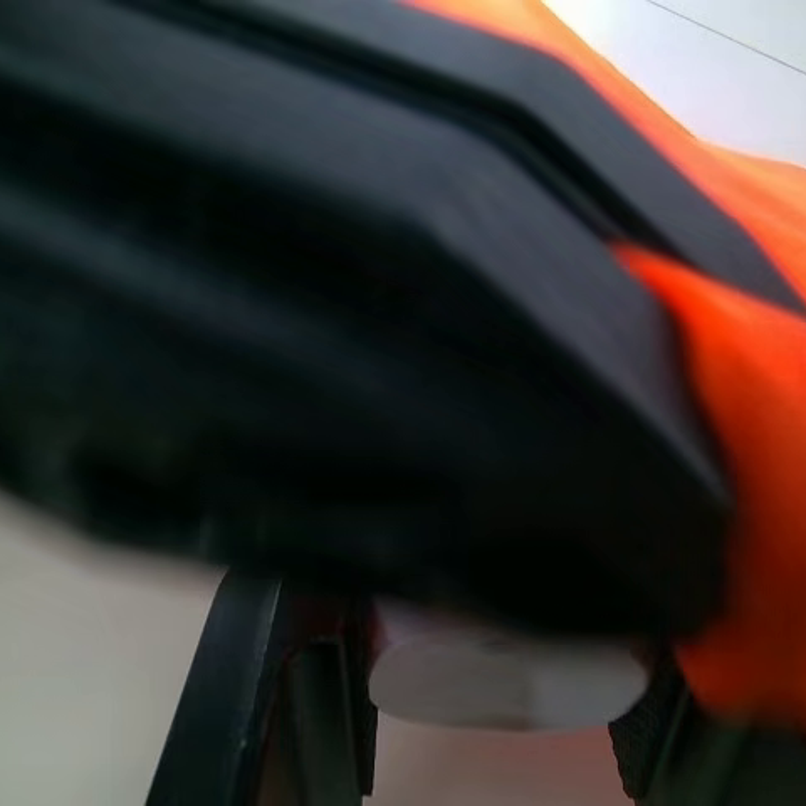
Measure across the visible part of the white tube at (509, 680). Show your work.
Real span ≈ 2.7 cm
Edges: (378, 659), (637, 701)
Span in pixels = √((637 − 378)² + (701 − 659)²) = 262 px
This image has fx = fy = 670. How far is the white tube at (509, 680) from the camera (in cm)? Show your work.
Depth = focal length × real span ÷ span in pixels = 670 × 2.7 ÷ 262 = 6.9 cm
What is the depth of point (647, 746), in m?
0.069
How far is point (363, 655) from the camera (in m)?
0.064
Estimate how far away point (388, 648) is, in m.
0.063
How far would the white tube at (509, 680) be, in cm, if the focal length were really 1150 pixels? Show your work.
Depth = focal length × real span ÷ span in pixels = 1150 × 2.7 ÷ 262 = 11.9 cm
